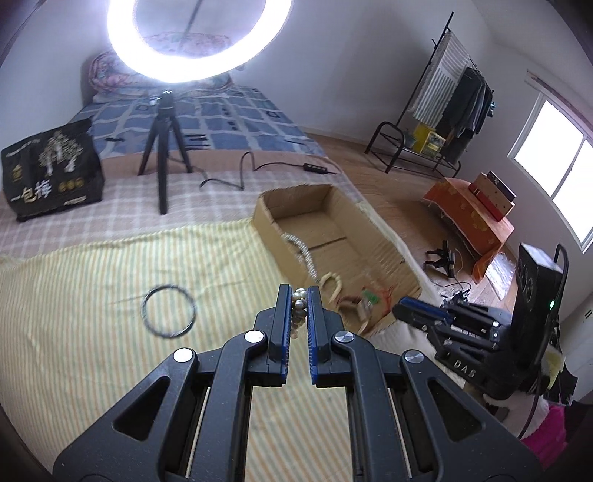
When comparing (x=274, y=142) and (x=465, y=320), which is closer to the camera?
(x=465, y=320)

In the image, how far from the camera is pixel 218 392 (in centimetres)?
5.0

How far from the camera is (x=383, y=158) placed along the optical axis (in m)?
2.002

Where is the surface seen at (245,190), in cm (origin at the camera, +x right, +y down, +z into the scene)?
(-10.4, -8.8, 44.4)

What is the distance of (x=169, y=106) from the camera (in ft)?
0.914

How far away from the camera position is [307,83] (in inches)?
57.79

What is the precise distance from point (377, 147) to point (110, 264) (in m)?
2.392

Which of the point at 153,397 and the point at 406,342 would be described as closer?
the point at 153,397

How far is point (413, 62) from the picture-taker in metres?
1.498

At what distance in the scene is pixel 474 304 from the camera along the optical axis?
0.180 m

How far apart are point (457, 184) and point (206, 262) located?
1.820 metres

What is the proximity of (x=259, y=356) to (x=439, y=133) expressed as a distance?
8.872 ft

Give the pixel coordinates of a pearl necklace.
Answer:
[297,312]

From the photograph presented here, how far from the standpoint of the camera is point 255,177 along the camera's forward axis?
486mm

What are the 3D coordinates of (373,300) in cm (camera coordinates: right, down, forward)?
(11.9, 10.5, 33.5)

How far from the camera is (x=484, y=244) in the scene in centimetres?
117.5

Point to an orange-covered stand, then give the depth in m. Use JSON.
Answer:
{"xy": [471, 223], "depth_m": 1.257}

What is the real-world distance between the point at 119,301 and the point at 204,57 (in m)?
0.347

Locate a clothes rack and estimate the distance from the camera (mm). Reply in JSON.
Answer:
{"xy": [460, 96], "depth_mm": 1448}

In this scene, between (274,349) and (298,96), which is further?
(298,96)
